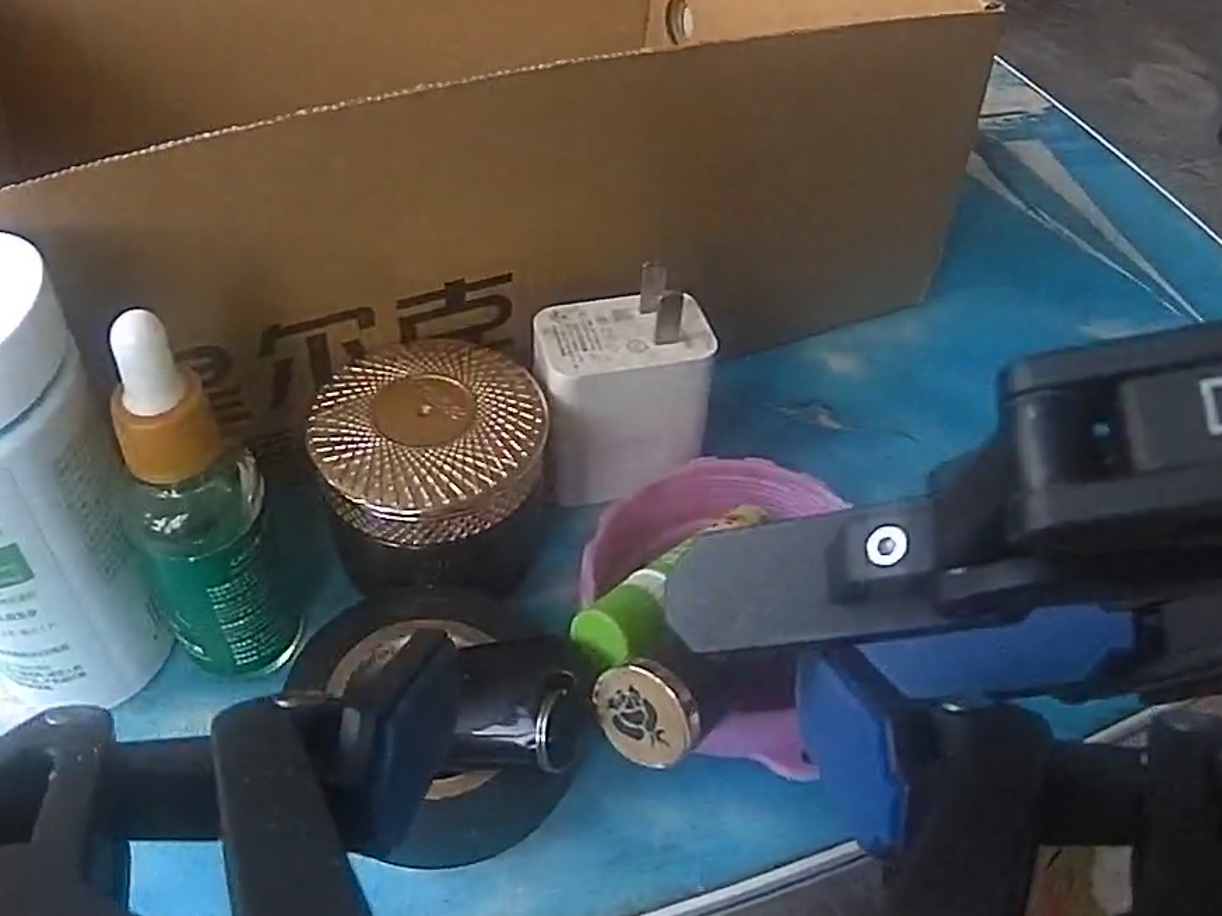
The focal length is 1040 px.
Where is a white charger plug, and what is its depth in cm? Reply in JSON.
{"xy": [621, 367], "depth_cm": 25.2}
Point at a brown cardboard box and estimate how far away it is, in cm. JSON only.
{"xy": [334, 113], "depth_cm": 21.1}
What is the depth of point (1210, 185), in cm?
141.7
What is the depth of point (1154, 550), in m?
0.106
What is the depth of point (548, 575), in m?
0.264
